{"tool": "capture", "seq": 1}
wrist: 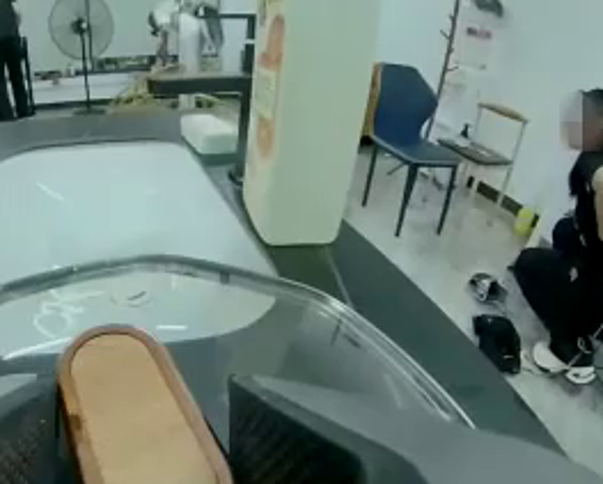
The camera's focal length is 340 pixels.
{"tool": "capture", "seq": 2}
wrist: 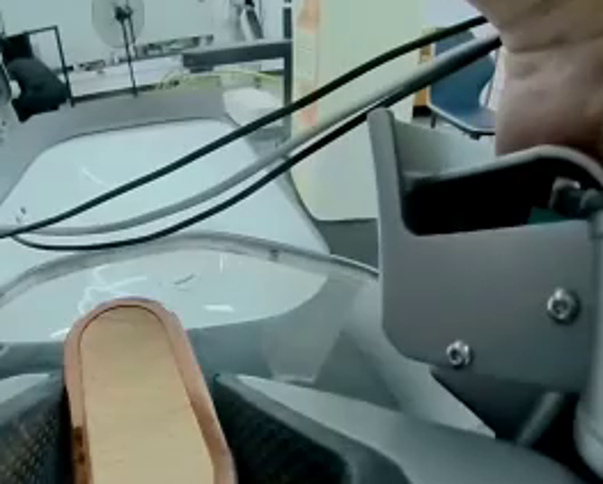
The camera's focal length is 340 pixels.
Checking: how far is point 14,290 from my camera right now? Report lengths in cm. ~16.3 centimetres.
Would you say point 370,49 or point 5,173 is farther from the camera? Point 5,173.
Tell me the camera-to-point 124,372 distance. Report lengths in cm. ~8.4 centimetres.
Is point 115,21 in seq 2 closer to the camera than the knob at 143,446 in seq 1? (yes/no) No.
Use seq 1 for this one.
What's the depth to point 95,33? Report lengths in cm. ~305.9 centimetres.
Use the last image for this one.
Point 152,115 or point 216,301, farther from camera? Point 152,115.
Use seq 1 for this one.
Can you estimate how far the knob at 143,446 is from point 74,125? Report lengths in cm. ~65.4 centimetres.
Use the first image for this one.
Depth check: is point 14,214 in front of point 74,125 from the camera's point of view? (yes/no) Yes.
